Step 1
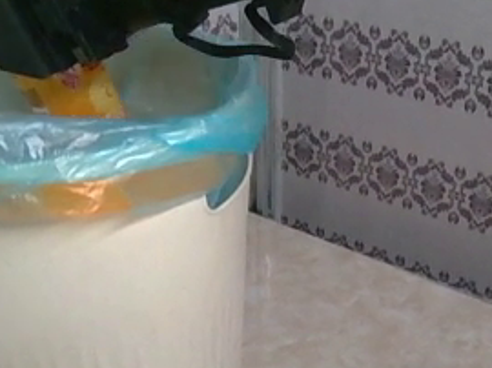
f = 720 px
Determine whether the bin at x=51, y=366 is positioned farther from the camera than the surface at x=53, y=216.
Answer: Yes.
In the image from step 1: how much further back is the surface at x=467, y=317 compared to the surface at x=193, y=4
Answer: Looks like 32.1 cm.
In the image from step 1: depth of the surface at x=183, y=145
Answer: Approximately 35.0 cm.
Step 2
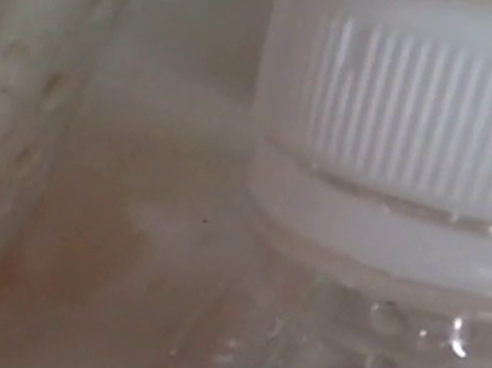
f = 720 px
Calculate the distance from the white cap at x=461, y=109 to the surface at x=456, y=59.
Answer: Best guess: 0.4 cm.
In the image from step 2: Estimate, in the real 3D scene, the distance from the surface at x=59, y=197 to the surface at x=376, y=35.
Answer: Approximately 5.0 cm.
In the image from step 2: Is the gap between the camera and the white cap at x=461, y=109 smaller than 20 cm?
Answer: Yes.
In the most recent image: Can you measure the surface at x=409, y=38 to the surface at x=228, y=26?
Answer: I get 2.9 cm.
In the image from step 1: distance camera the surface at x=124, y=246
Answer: It's 35.4 cm away.
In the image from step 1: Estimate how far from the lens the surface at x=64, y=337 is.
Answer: I'd say 36.6 cm.
